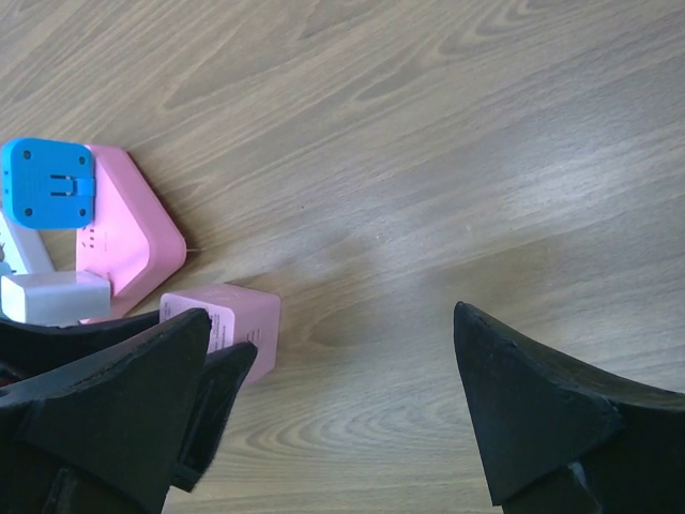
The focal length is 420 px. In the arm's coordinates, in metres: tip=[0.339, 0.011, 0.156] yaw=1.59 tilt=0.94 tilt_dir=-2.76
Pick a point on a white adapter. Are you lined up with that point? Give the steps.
White adapter: at (58, 299)
Going straight down, the gripper lands at: (427, 287)
Error right in the picture ≈ -0.238 m
Error up in the picture ≈ -0.008 m
Picture right, in the arm's axes = (cos(yaw), sin(yaw)) = (cos(1.59), sin(1.59)) = (-0.019, 1.000)
Picture up, in the arm's axes = (-sin(yaw), cos(yaw)) = (-1.000, -0.019)
Move = error right · picture right + error up · picture up = -0.238 · (-0.019, 1.000) + (-0.008) · (-1.000, -0.019) = (0.013, -0.238) m
Goal = tip + move = (0.339, 0.011) + (0.013, -0.238) = (0.352, -0.227) m
Length of the move = √(0.013² + (-0.238)²) = 0.238 m
Lined up (within 0.02 m)? 0.238 ≥ 0.02, so no
